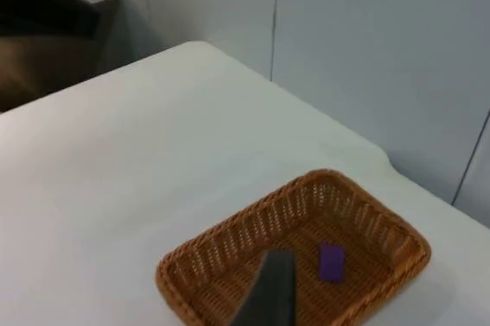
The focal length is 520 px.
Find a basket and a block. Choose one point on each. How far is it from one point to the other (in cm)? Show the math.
Basket: at (217, 253), depth ≈ 64.5 cm
Block: at (330, 262), depth ≈ 65.6 cm
Offset in the image plane ≈ 14.0 cm
Depth offset = 65.6 − 64.5 = 1.1 cm
Distance = √(offset in the image plane² + depth offset²) = √(14.0² + 1.1²) = 14.0 cm
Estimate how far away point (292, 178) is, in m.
0.814
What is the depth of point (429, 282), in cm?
67.9
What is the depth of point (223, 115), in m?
0.928
